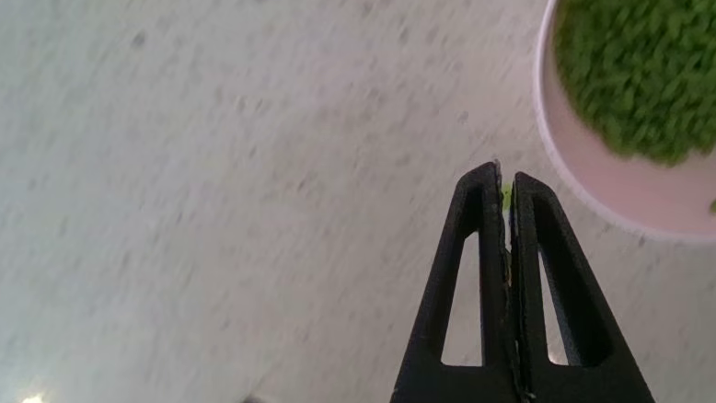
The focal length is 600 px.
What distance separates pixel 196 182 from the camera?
0.757ft

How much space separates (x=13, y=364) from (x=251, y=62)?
0.589 ft

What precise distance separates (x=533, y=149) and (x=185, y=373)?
18.4 centimetres

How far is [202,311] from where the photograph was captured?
26.3 centimetres

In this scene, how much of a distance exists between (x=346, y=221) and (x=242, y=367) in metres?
0.09

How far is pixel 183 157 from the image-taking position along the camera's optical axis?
226 millimetres

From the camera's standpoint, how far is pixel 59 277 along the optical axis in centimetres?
25.6

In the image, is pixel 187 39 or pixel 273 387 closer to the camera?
pixel 187 39

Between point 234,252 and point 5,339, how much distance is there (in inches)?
4.33

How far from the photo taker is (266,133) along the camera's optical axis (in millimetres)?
220

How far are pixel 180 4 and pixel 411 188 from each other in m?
0.10

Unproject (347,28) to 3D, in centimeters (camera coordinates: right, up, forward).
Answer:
(-0.3, 5.7, 20.0)

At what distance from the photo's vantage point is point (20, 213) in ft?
0.79

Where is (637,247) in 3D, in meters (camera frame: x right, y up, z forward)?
(0.118, -0.020, 0.241)

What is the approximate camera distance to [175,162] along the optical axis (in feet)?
0.74

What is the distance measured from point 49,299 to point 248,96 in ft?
0.41

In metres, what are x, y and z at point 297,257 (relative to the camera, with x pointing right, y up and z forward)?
(-0.023, -0.023, 0.246)

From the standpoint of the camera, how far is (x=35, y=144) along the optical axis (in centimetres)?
22.6

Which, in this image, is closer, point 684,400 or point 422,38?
point 422,38

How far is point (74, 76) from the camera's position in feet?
0.70

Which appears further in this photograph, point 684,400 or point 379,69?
point 684,400
